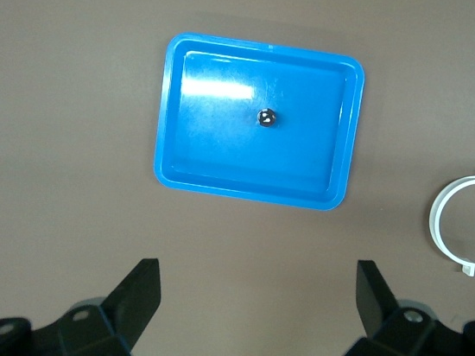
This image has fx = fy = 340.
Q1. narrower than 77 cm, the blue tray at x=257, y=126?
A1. yep

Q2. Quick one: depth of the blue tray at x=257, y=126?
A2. approximately 0.594 m

